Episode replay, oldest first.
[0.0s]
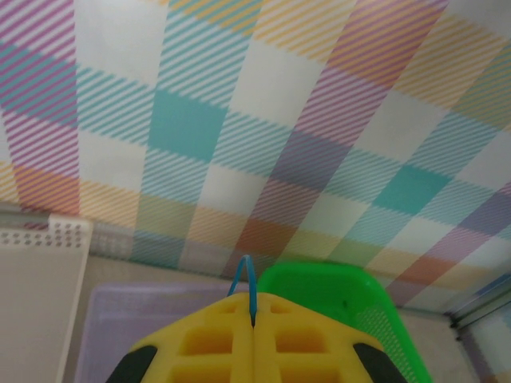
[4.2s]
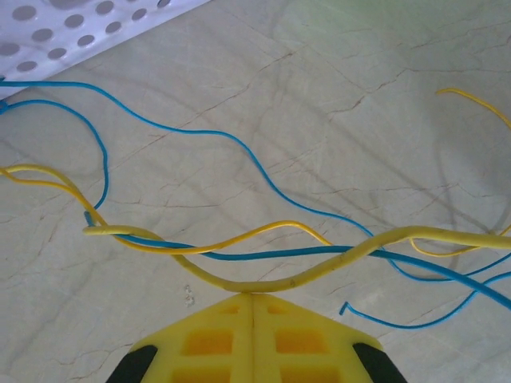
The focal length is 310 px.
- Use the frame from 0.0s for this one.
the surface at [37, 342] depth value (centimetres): 43.2
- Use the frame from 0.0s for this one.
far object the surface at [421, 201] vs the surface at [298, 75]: surface at [421, 201]
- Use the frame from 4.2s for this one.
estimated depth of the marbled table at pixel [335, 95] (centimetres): 20.1
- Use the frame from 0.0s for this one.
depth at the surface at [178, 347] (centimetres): 6.3
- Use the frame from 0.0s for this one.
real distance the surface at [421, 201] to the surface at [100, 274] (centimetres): 54.6
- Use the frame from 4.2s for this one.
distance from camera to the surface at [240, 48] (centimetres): 19.2
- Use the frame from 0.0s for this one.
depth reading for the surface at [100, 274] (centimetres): 53.5
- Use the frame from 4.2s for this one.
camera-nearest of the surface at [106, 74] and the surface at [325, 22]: surface at [106, 74]
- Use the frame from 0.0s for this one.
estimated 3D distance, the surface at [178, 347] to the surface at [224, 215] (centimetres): 44.7
